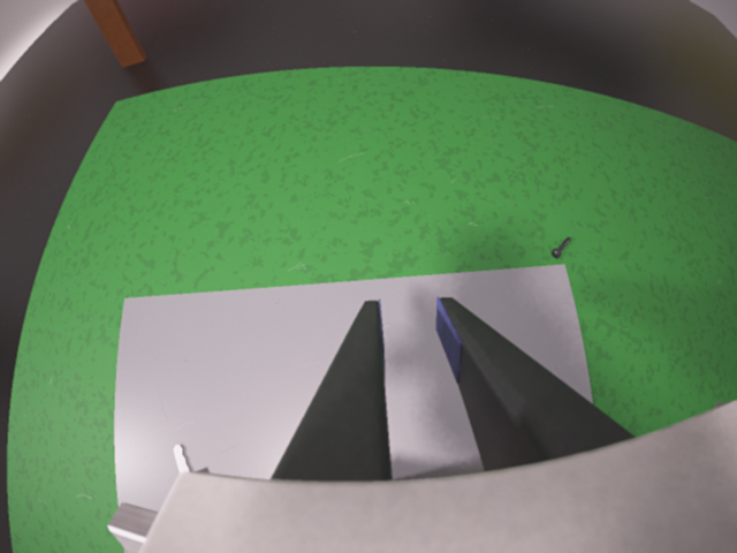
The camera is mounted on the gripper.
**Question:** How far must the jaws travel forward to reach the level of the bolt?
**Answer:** around 12.3 centimetres

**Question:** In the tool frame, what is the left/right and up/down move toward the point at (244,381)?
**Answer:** left by 9.8 centimetres, down by 8.3 centimetres

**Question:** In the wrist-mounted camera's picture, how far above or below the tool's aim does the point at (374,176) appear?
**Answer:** up by 4.4 centimetres

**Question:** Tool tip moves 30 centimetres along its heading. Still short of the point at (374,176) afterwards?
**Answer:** no

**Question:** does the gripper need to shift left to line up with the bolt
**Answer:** no

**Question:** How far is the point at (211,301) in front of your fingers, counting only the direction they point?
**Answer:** around 11.1 centimetres

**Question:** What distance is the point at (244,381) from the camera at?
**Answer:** around 22.2 centimetres

